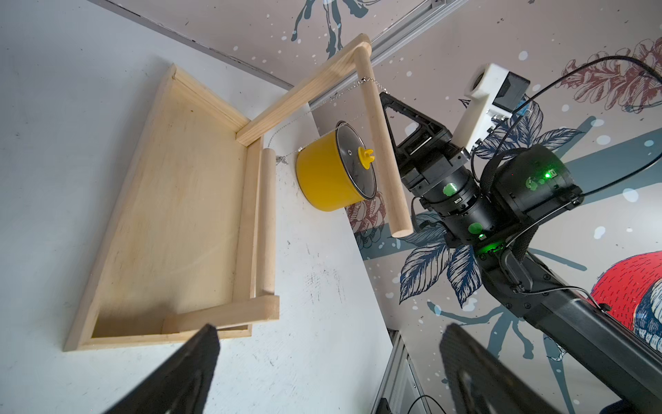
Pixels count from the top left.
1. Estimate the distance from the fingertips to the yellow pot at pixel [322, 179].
The gap between the jaw tips and the yellow pot at pixel [322, 179] is about 0.390 meters.
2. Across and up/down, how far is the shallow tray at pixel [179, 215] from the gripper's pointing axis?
The sideways and vertical offset from the gripper's axis to the shallow tray at pixel [179, 215] is 0.182 meters left and 0.052 meters down.
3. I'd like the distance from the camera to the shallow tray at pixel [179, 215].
The range from the camera to the shallow tray at pixel [179, 215] is 0.283 meters.
